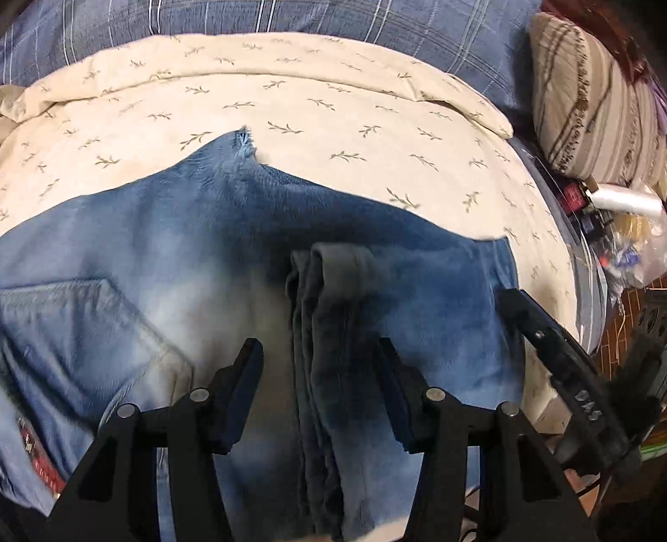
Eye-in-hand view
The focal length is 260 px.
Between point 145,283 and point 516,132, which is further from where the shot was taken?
Looks like point 516,132.

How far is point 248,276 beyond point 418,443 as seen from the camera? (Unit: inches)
About 2.7 inches further away.

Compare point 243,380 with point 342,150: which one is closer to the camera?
That's point 243,380.

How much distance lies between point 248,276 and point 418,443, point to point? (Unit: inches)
About 4.2 inches, straight-line.

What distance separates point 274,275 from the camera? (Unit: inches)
Somewhere near 5.2 inches.

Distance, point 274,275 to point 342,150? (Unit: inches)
They're about 4.9 inches apart.

